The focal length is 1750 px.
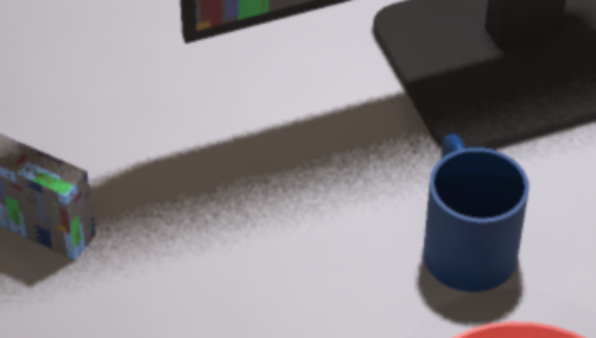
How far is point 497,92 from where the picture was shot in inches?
54.07

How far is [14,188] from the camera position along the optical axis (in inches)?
49.04

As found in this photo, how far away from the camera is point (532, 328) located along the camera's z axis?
3.956 ft

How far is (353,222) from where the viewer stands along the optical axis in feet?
4.26

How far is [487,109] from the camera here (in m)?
1.36

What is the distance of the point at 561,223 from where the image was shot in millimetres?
1298

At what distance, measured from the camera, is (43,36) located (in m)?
1.43

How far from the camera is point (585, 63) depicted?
1394 mm

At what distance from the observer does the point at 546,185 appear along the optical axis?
4.341 feet
